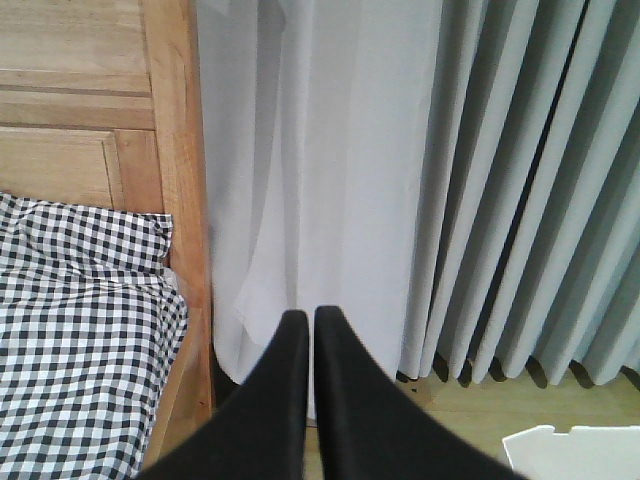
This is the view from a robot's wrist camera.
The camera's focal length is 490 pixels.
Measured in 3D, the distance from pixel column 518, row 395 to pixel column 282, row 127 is 95 centimetres.
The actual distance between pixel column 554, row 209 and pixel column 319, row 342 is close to 113 centimetres.
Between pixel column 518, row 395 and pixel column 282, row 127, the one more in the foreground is pixel column 282, row 127.
